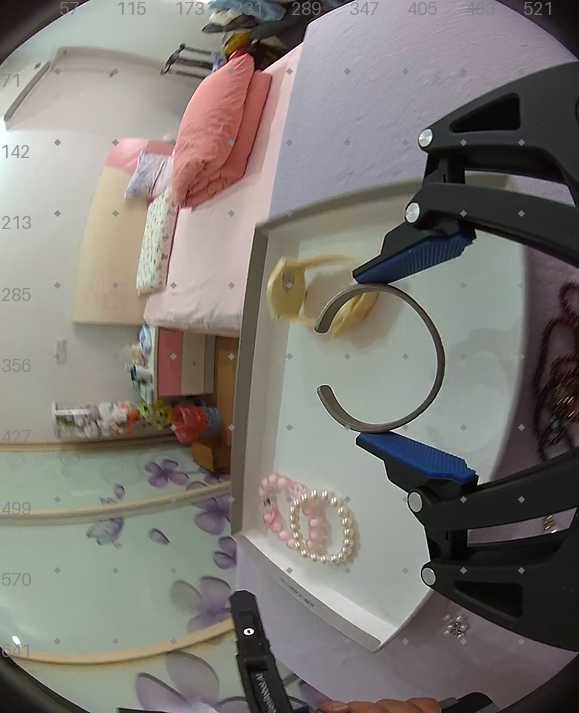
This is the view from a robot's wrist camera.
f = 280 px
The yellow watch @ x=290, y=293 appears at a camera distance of 0.205 m.
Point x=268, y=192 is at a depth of 0.776 m.
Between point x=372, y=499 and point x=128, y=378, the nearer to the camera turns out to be point x=372, y=499.
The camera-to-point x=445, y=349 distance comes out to 0.140 m.
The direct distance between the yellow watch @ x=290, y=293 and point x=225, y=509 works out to 1.398 m.
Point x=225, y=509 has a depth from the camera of 1.263 m.
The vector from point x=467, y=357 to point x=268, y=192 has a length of 0.854 m.
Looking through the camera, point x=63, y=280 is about 1.381 m away.
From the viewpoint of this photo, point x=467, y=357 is 0.130 m away.
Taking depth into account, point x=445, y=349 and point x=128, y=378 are 2.100 m apart.
